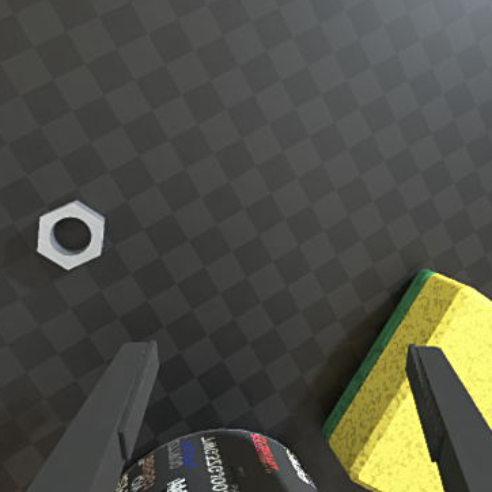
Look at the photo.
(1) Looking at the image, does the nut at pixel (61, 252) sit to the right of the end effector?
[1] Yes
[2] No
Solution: 2
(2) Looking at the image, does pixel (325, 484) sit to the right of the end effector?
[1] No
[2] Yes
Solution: 2
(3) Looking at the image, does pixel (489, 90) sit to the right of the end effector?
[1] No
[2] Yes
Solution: 2
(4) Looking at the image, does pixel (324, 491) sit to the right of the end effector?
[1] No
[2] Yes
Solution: 2
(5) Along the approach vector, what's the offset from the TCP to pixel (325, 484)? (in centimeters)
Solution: 1.7 cm.
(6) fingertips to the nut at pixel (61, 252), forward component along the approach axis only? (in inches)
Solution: 0.8 in.
